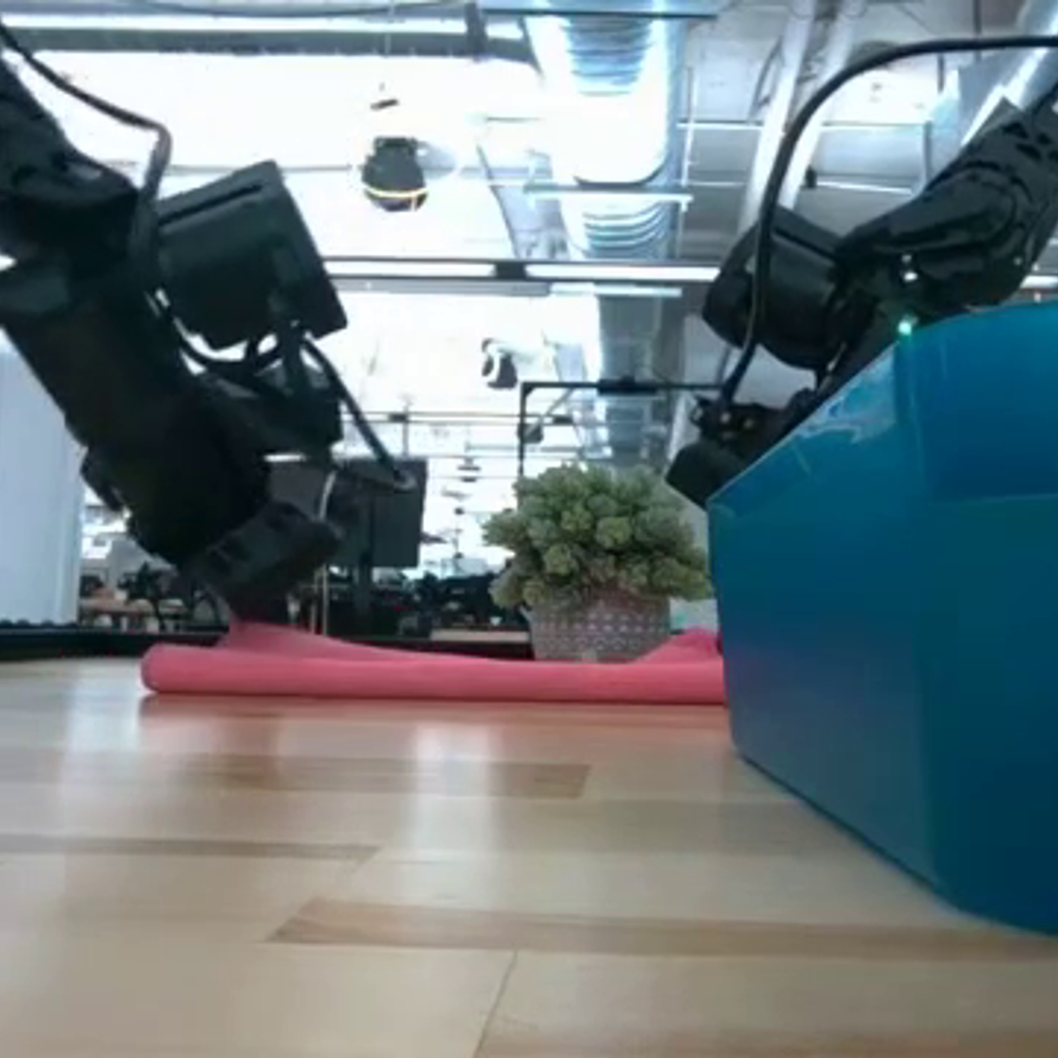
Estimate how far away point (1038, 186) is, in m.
0.452
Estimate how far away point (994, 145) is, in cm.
46.1
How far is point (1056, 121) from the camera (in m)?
0.463
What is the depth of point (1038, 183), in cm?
45.2
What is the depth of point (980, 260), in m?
0.462
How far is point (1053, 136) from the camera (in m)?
0.463
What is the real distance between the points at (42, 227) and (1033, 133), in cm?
45.0
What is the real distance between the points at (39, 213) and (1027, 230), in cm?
43.3
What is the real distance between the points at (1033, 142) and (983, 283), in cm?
6.8
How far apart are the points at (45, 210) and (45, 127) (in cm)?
3.2
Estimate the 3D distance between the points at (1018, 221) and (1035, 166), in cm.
2.8
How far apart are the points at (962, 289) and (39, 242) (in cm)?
43.0
